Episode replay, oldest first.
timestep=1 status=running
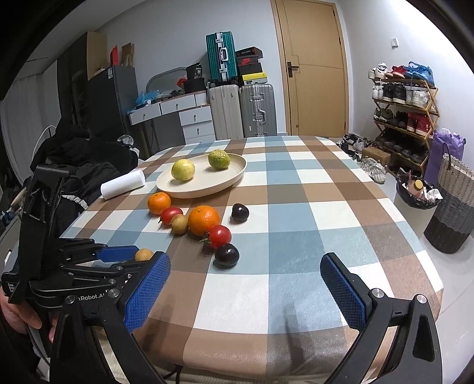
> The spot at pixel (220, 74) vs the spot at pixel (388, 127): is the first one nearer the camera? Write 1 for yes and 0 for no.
0
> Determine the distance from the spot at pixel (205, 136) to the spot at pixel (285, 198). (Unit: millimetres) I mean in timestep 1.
1764 mm
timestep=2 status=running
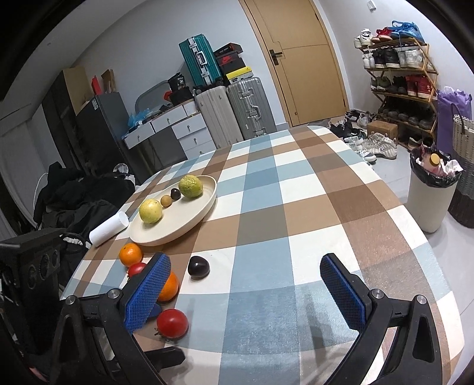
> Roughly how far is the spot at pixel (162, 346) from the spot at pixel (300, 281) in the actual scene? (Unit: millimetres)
157 mm
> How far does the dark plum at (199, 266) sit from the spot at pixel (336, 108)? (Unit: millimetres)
2569 mm
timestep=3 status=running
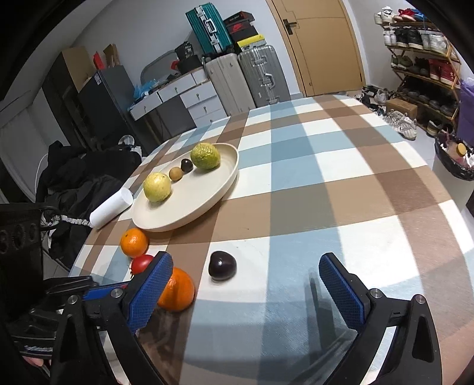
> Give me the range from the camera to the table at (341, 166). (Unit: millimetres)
203 mm
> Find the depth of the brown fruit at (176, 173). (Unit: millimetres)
307 mm
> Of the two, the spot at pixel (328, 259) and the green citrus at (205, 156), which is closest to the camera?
the spot at pixel (328, 259)
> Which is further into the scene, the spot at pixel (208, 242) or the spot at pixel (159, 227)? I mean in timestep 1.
the spot at pixel (159, 227)
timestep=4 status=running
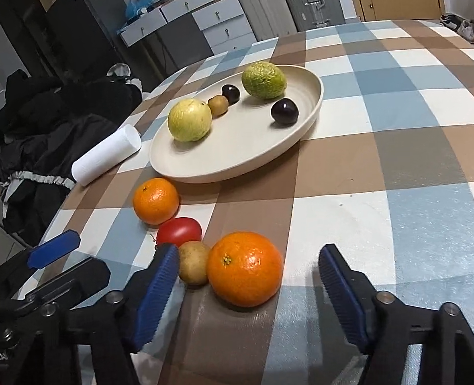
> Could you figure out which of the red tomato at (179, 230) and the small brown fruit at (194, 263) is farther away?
the red tomato
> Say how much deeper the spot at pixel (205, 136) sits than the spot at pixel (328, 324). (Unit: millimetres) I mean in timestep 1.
1703 mm
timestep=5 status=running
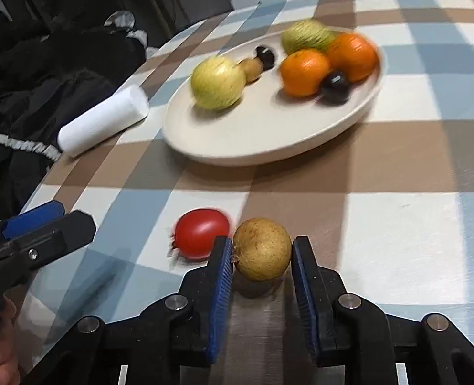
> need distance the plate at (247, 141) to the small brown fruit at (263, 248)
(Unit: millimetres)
124 mm
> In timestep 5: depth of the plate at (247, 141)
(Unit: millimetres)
223 mm
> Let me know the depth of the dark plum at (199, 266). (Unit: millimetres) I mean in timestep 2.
188 mm
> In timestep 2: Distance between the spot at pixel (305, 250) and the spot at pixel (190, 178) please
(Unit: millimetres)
253 mm
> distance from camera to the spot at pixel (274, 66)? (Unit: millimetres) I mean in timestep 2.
1690 mm
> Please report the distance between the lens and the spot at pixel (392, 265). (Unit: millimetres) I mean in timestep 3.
104 mm
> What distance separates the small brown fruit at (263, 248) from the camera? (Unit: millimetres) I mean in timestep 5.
115 mm
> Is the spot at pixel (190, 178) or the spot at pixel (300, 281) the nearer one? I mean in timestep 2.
the spot at pixel (300, 281)
